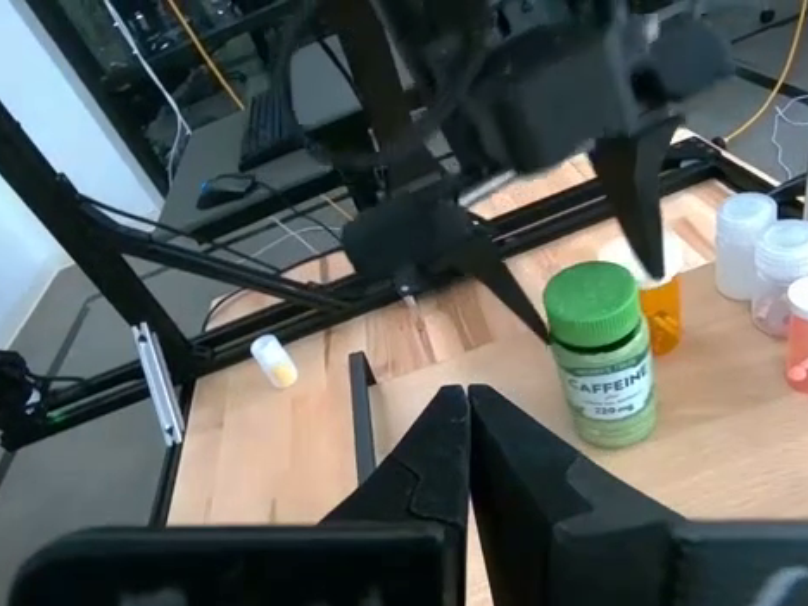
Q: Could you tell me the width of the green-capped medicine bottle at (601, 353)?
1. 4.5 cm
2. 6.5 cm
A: 1
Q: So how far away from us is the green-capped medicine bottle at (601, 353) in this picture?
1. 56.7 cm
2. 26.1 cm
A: 2
